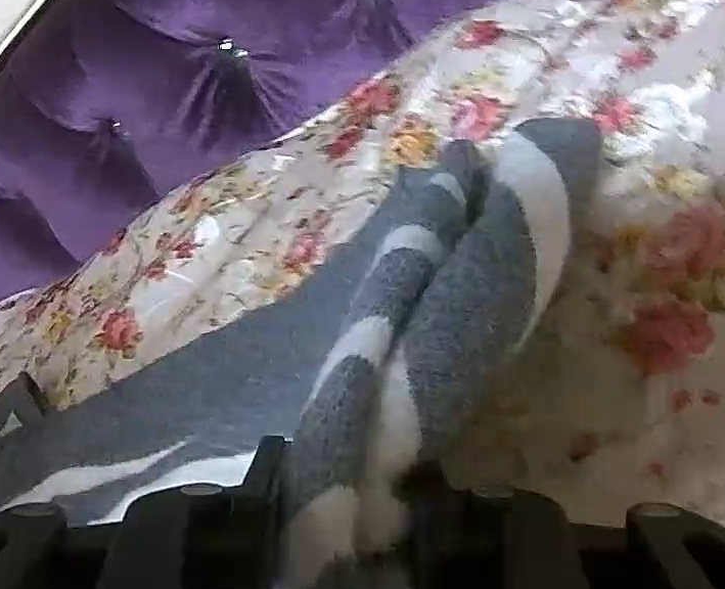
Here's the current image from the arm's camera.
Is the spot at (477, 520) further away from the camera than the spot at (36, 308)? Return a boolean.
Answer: false
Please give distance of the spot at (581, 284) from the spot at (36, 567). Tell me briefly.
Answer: That's roughly 16.7 centimeters.
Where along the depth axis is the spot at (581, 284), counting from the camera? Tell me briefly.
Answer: About 20.7 centimeters from the camera.
